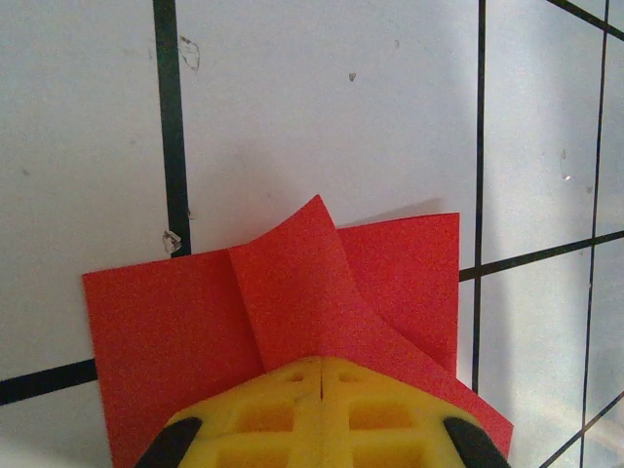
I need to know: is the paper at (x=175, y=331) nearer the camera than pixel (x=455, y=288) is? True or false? True.
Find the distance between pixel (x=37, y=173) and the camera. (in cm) Pixel (x=37, y=173) sits about 6.0 centimeters away.
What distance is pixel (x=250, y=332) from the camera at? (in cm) Roughly 8.2 centimeters.
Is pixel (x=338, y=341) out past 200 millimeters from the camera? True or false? False.
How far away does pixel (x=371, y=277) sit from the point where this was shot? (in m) Close to 0.101 meters.
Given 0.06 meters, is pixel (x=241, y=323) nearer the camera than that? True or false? False.
